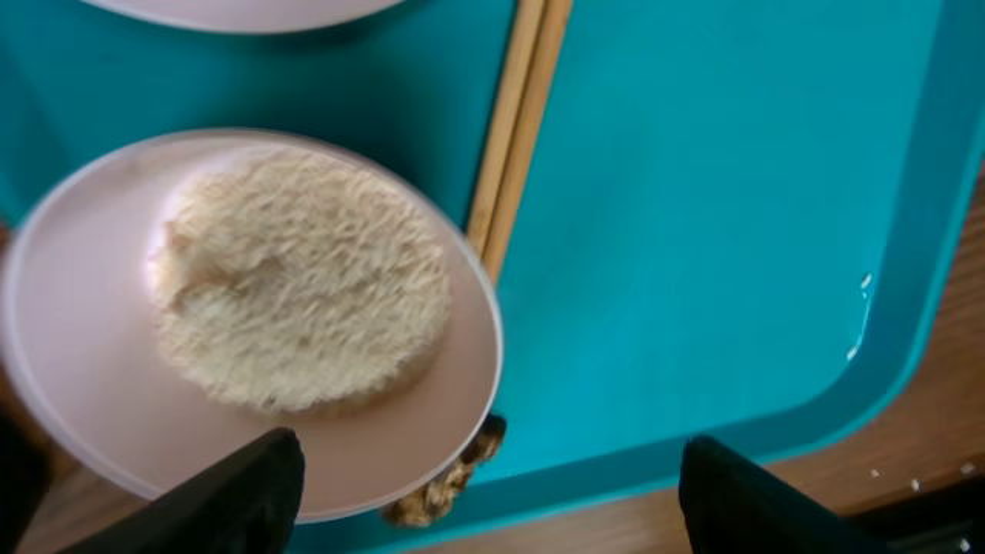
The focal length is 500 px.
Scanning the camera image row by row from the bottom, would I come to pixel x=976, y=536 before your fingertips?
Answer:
yes
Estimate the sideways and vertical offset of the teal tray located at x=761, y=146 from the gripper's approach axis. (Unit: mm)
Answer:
right by 93; up by 37
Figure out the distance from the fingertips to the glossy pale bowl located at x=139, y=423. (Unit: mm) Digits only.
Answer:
118
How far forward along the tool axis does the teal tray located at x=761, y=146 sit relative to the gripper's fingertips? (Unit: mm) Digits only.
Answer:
105
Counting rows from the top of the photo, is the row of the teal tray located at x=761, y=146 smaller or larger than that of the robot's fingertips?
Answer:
smaller
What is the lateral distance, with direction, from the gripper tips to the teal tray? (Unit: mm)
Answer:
right by 93
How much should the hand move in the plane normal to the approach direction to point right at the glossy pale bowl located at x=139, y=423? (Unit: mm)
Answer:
left by 105; down by 32
